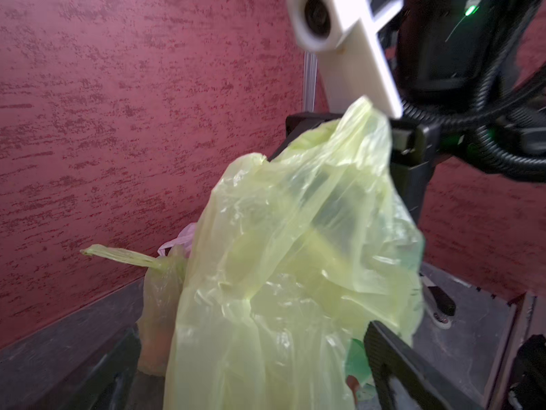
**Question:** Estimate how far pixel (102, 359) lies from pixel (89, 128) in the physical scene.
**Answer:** Somewhere around 0.565 metres.

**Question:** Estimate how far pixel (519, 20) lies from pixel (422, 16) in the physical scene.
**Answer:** Somewhere around 0.057 metres.

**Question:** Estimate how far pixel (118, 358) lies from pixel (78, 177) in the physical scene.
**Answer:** Somewhere around 0.572 metres.

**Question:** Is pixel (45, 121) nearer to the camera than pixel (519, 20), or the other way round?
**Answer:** Pixel (519, 20), I think.

